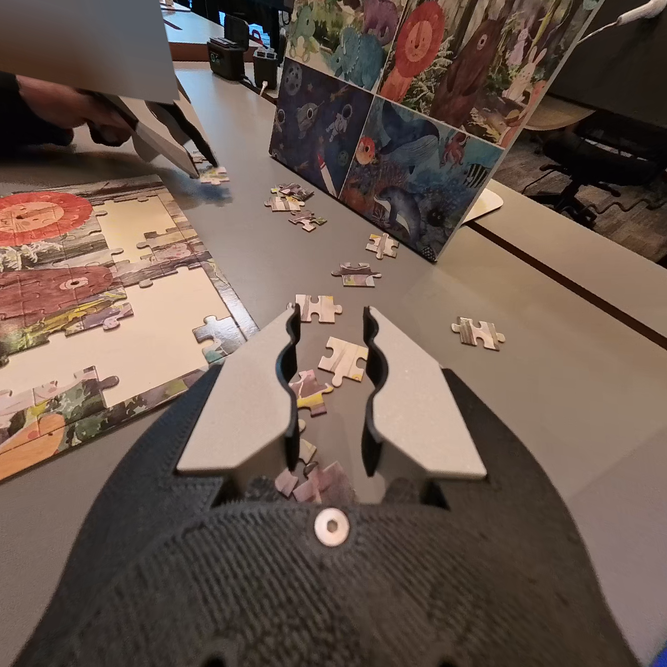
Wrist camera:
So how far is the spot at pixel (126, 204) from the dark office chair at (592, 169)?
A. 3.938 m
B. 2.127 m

B

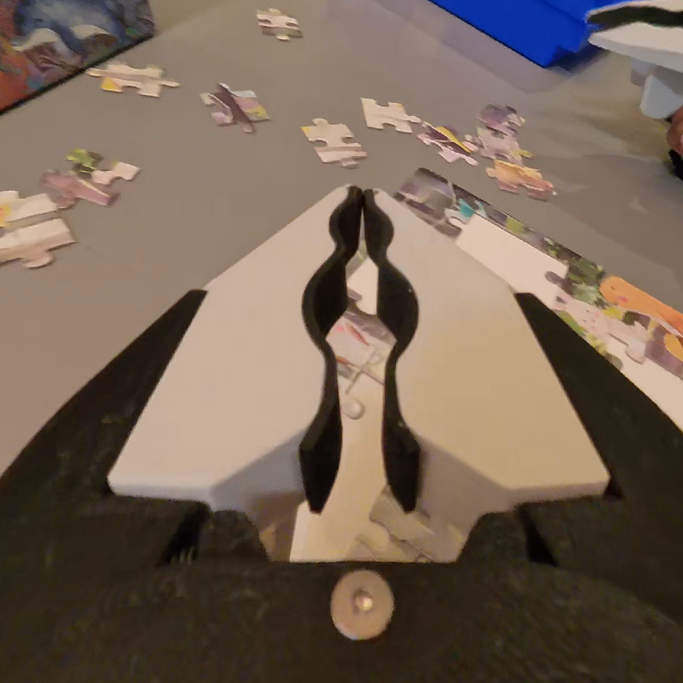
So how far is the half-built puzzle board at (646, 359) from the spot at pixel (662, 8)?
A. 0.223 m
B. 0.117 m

A

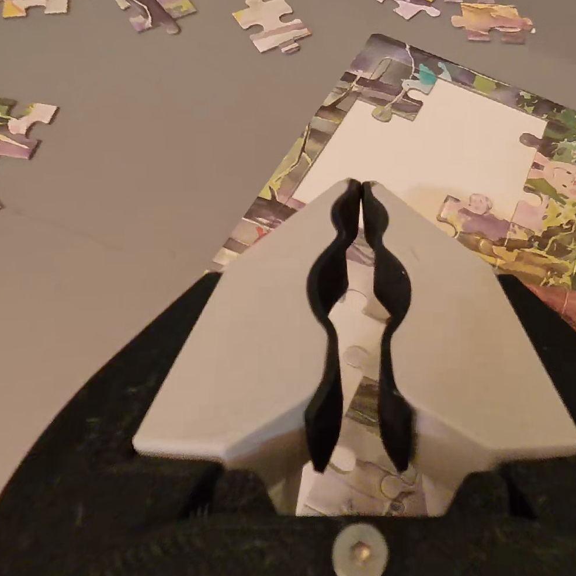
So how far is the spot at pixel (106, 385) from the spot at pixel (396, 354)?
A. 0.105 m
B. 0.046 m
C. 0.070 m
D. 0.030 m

B

